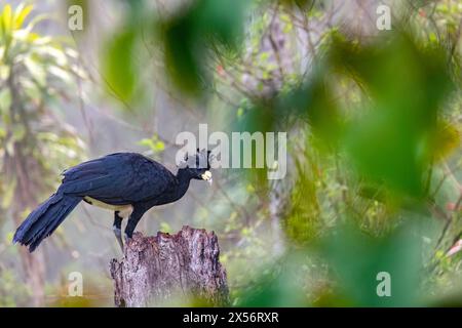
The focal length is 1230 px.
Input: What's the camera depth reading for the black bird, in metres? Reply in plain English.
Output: The black bird appears at a camera distance of 4.90 meters.
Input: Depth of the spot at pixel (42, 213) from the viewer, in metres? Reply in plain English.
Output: From the lens, the spot at pixel (42, 213) is about 4.60 meters away.
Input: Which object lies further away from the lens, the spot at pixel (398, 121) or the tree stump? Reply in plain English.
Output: Looking at the spot at pixel (398, 121) and the tree stump, the one further back is the tree stump.
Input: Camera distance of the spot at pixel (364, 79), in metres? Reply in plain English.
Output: Looking through the camera, the spot at pixel (364, 79) is about 2.52 meters away.
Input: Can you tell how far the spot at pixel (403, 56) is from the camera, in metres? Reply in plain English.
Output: Looking through the camera, the spot at pixel (403, 56) is about 2.50 meters away.
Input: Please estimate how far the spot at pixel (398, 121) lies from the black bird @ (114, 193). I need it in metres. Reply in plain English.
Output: The actual distance between the spot at pixel (398, 121) and the black bird @ (114, 193) is close to 2.59 meters.
